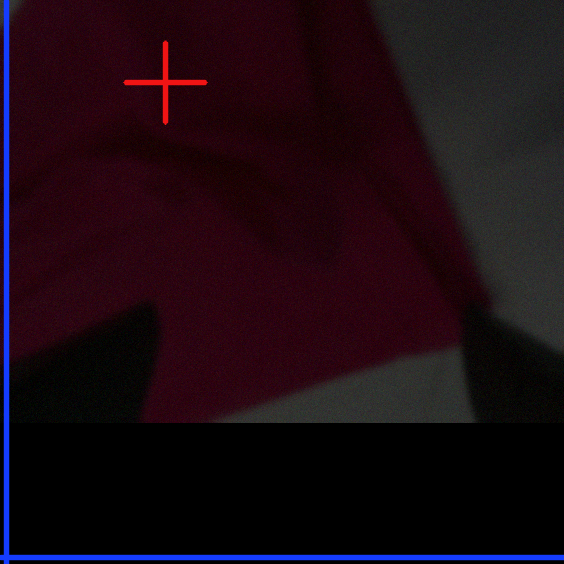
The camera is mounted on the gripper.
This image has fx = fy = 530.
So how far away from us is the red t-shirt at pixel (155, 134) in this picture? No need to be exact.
18 cm
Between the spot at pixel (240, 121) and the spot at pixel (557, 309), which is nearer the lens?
The spot at pixel (240, 121)
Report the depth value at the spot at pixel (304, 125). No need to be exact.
18 cm
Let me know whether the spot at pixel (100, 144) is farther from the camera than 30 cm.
No
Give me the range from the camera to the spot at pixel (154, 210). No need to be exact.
21 cm
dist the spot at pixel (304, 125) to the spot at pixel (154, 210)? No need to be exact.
7 cm
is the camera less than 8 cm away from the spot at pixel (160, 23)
No
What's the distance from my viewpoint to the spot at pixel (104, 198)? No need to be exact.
21 cm
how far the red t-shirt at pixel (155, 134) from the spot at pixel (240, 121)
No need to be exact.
3 cm
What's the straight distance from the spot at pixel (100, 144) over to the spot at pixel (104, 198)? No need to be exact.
2 cm
